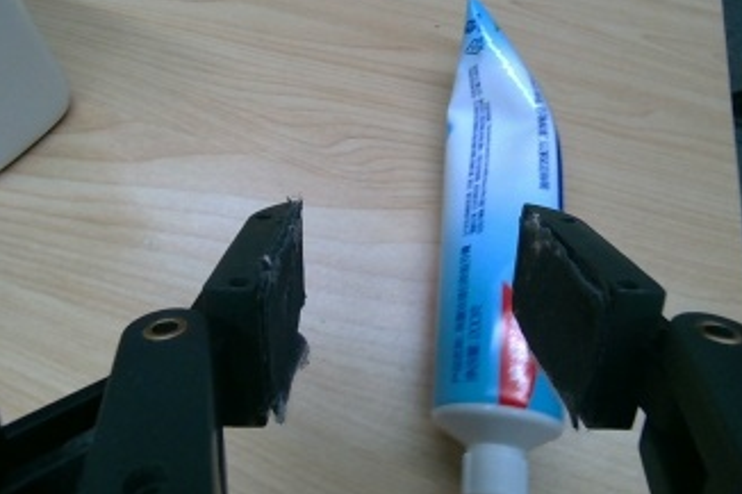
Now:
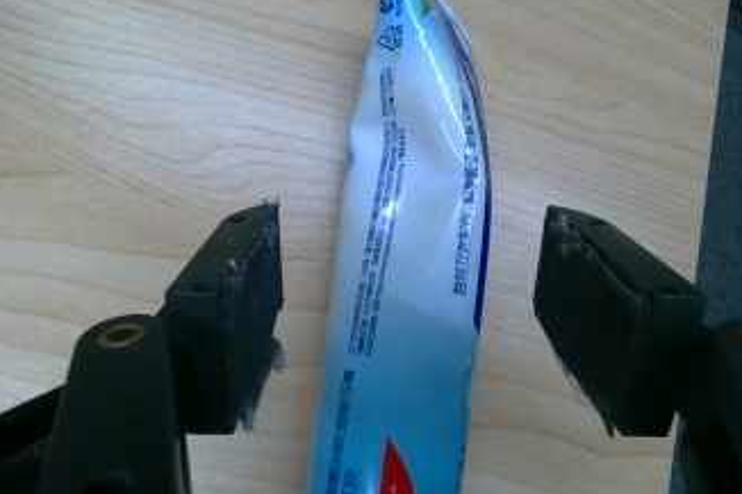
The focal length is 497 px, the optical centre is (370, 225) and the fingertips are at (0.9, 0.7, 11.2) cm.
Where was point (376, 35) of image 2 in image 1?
[463, 48]
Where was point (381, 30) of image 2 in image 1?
[466, 44]
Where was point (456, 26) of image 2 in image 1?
[517, 50]
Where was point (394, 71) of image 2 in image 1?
[479, 66]
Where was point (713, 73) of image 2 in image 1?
[721, 92]
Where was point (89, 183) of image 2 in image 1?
[256, 158]
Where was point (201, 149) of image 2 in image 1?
[335, 138]
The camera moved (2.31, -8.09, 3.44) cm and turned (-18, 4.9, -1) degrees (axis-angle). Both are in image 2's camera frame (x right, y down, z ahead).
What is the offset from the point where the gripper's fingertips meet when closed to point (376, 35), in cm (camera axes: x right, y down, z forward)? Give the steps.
Same point in image 1: (463, 48)
Lens distortion: small
Corrected for the turn = (463, 48) rotated by (18, -4.9, 1) degrees = (437, -152)
Shift in y = -152 - 35 = -187 px
Pixels from centre = -152 - 225 = -377 px
Depth = (focal length * move down - pixels from centre * move ahead) / shift = (497 * (-8.09) - (-377) * 3.44) / (-187) = (-4020.73 - (-1296.88)) / (-187) = -2723.85 / (-187) = 14.6 cm
Right of the camera = (x - centre x) * depth / focal length = (376 - 370) * 14.6 / 497 = 0.2 cm
Down from the camera = (y - centre y) * depth / focal length = (35 - 225) * 14.6 / 497 = -5.6 cm
Offset = (right, down, depth) - fingertips = (0.2, -5.6, 14.6) - (0.9, 0.7, 11.2) = (-0.7, -6.3, 3.4) cm
Between the fingers? no
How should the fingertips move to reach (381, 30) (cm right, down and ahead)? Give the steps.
Same point in image 1: (466, 44)
Lens distortion: small
Corrected for the turn = (466, 44) rotated by (18, -4.9, 1) degrees = (441, -157)
Shift in y = -157 - 30 = -187 px
Pixels from centre = -157 - 225 = -382 px
Depth = (focal length * move down - pixels from centre * move ahead) / shift = (497 * (-8.09) - (-382) * 3.44) / (-187) = (-4020.73 - (-1314.08)) / (-187) = -2706.65 / (-187) = 14.5 cm
Right of the camera = (x - centre x) * depth / focal length = (381 - 370) * 14.5 / 497 = 0.3 cm
Down from the camera = (y - centre y) * depth / focal length = (30 - 225) * 14.5 / 497 = -5.7 cm
Offset = (right, down, depth) - fingertips = (0.3, -5.7, 14.5) - (0.9, 0.7, 11.2) = (-0.6, -6.4, 3.3) cm
Between the fingers? no
